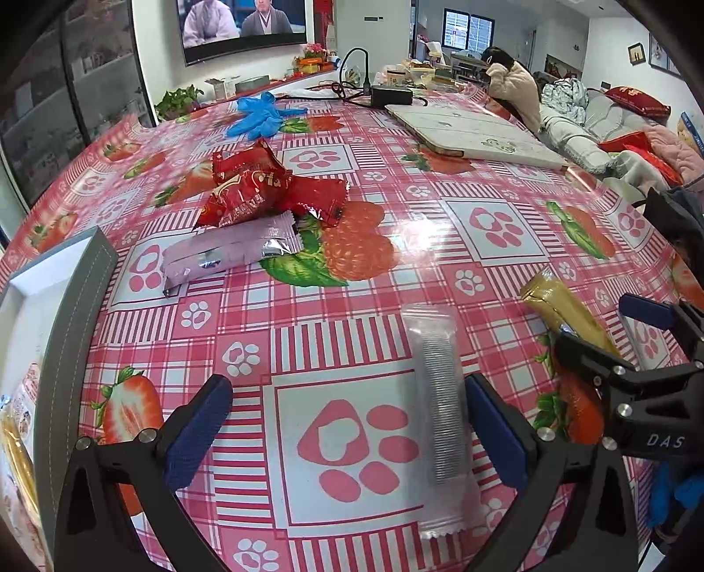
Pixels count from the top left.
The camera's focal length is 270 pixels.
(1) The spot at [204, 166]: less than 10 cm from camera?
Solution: nope
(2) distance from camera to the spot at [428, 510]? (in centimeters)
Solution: Roughly 7.9 cm.
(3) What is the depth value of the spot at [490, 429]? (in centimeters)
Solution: About 7.8 cm from the camera.
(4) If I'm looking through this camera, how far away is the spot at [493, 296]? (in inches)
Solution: About 5.4 in.
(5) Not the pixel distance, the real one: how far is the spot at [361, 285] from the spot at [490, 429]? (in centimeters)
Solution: 9.3 cm
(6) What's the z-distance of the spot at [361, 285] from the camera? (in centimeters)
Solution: Depth: 14.2 cm.
